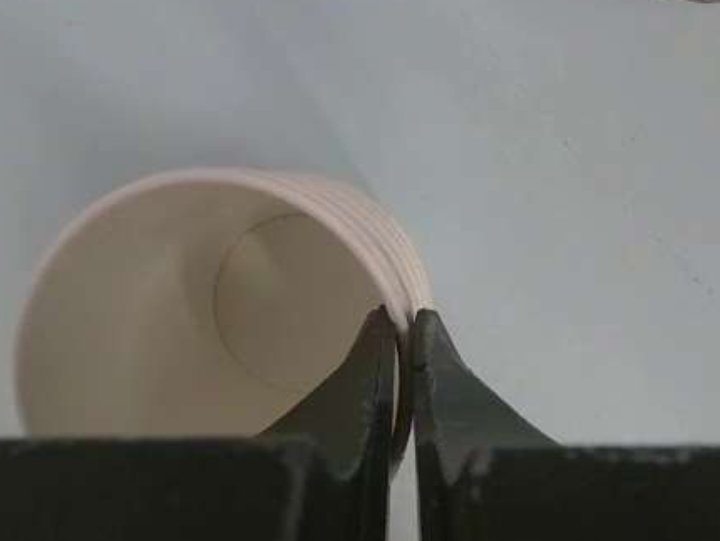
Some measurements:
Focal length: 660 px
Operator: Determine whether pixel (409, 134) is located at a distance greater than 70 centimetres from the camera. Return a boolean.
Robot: false
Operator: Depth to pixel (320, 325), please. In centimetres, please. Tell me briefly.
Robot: In camera coordinates, pixel (320, 325) has a depth of 22.8 centimetres.
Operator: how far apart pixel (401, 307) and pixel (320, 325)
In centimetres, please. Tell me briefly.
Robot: Straight-line distance, pixel (401, 307) to pixel (320, 325): 9.0 centimetres.
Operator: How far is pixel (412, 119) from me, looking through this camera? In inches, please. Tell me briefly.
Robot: Seen from the camera, pixel (412, 119) lies at a depth of 11.1 inches.
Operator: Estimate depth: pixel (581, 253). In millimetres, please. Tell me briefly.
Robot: The distance from the camera to pixel (581, 253) is 277 millimetres.
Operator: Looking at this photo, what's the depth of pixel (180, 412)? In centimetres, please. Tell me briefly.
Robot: In camera coordinates, pixel (180, 412) has a depth of 18.7 centimetres.
